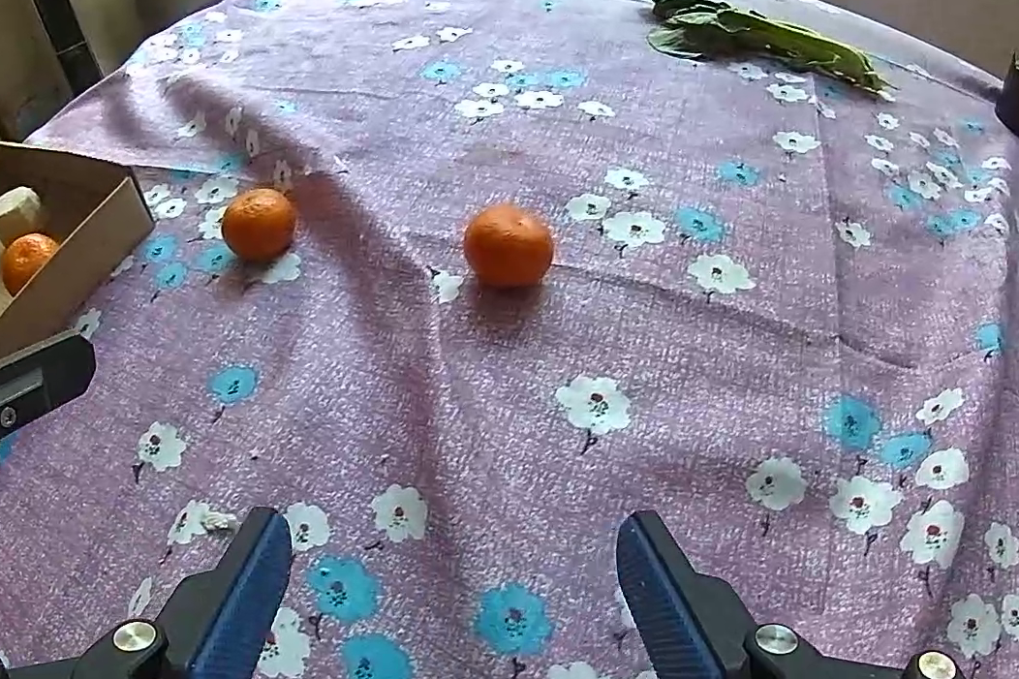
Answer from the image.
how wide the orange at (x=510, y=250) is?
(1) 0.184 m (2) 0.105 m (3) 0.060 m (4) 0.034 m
(4) 0.034 m
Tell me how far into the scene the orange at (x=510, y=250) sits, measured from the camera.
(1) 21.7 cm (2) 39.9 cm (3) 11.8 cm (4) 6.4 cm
(1) 21.7 cm
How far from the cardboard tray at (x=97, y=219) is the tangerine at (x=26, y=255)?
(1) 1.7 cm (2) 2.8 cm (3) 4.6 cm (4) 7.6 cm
(3) 4.6 cm
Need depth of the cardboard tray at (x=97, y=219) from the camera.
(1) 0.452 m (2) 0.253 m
(2) 0.253 m
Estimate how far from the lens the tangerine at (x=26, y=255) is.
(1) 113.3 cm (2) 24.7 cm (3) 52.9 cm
(2) 24.7 cm
